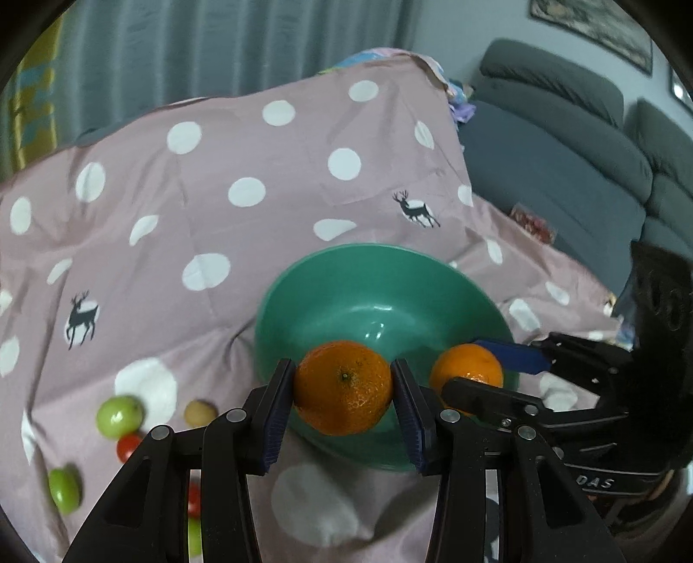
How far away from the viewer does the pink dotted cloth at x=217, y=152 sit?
410 mm.
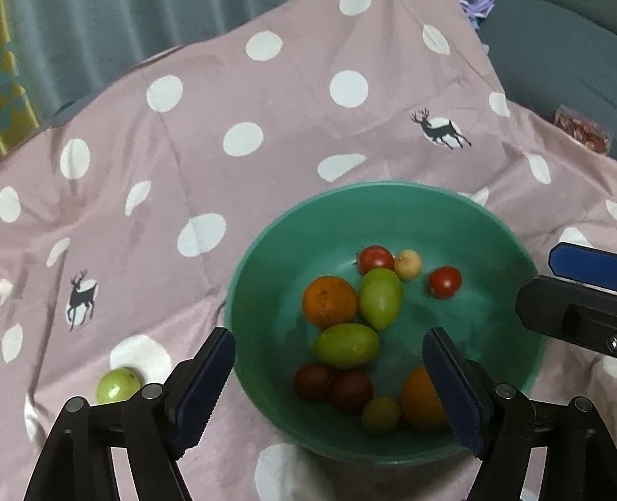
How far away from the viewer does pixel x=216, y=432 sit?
190 mm.
